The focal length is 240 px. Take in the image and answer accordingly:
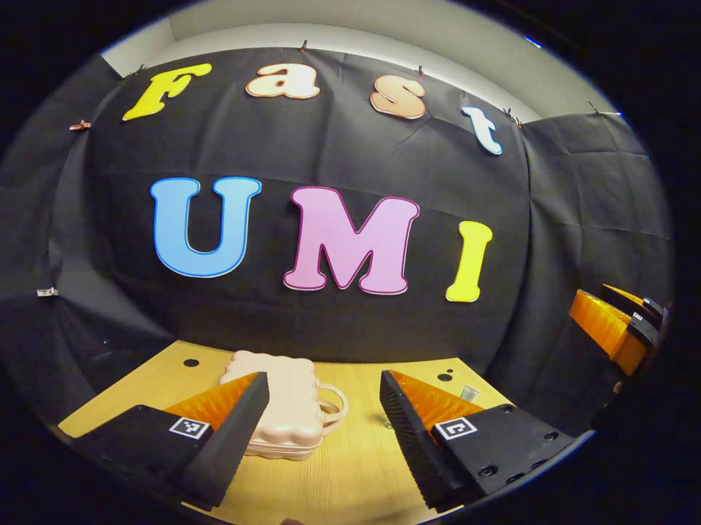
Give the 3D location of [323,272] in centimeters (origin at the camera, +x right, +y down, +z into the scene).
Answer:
(-7.4, 3.0, 63.9)

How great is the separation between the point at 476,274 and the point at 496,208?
0.285 meters

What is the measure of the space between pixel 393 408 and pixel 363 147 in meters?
0.686

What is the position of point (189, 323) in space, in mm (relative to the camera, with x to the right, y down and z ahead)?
(-531, 230, 629)

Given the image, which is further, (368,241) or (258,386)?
(368,241)

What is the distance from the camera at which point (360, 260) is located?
2.128 feet

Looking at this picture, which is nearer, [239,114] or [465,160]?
[239,114]

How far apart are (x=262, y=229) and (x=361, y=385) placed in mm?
598

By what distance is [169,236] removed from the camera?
0.526 m

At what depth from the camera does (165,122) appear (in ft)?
1.473

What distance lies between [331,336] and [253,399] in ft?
2.053

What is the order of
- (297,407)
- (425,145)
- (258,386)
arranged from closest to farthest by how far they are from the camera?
(258,386) < (297,407) < (425,145)

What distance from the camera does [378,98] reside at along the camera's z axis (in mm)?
614

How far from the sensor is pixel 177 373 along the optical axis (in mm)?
466

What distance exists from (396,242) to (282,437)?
0.595 m

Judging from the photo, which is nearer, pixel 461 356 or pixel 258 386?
pixel 258 386

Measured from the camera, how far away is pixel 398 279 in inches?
26.81

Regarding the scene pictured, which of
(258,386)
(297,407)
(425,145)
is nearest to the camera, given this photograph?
(258,386)

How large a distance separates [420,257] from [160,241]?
78.1 centimetres

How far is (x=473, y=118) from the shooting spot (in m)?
0.697

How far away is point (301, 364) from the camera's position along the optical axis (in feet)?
1.652

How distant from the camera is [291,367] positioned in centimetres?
48.1

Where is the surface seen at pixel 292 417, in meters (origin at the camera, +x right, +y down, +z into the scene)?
(-0.089, 0.290, 0.301)
